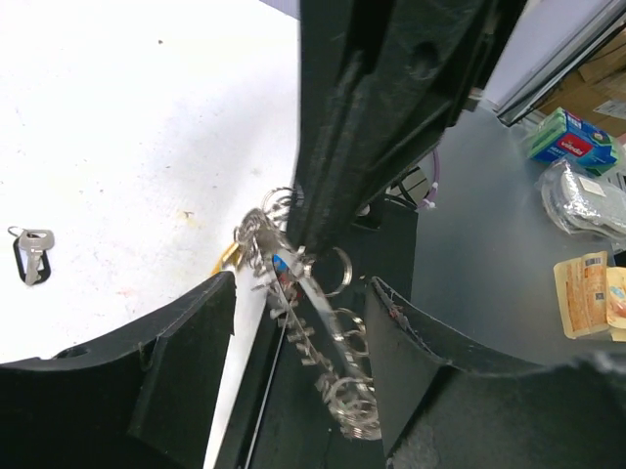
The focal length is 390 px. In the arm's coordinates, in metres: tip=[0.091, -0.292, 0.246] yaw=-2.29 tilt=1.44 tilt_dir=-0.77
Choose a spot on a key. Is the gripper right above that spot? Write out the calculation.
Key: at (35, 241)
Spot straight below the gripper: (298, 283)
Offset right in the image ≈ -0.176 m
Offset up in the image ≈ 0.107 m
Image right, in the arm's axes = (cos(yaw), sin(yaw)) = (cos(-2.29), sin(-2.29)) = (-0.659, -0.752)
Image up, in the arm's axes = (-sin(yaw), cos(yaw)) = (0.752, -0.659)
Move = offset right * image right + offset up * image up = -0.176 * (-0.659, -0.752) + 0.107 * (0.752, -0.659) = (0.196, 0.062) m
Goal = tip + move = (0.091, -0.292) + (0.196, 0.062) = (0.287, -0.230) m
Length of the move = sqrt(0.196^2 + 0.062^2) = 0.206 m
Lined up (within 0.02 m)? 0.206 >= 0.02, so no
